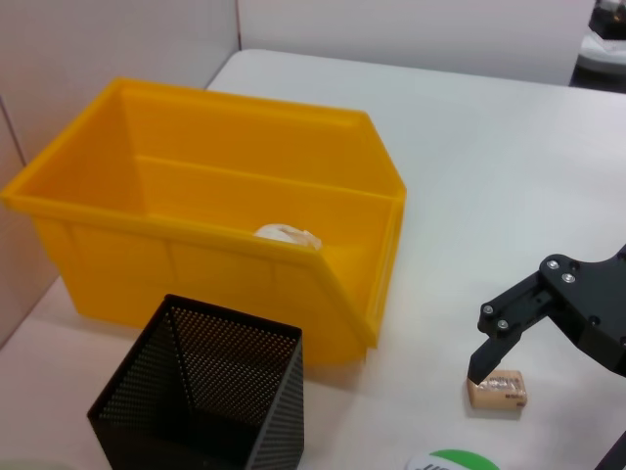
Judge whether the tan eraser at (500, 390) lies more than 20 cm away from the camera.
Yes

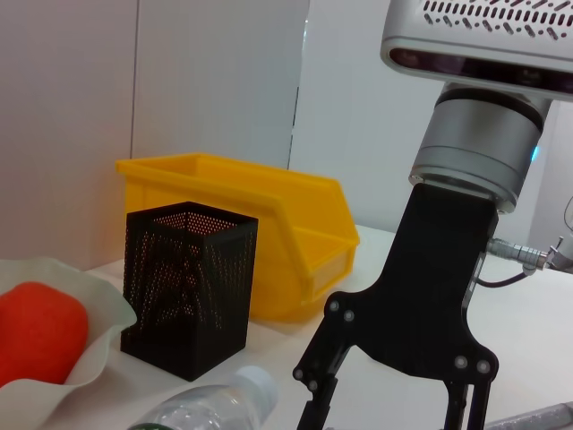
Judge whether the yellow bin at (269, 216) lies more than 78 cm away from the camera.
No

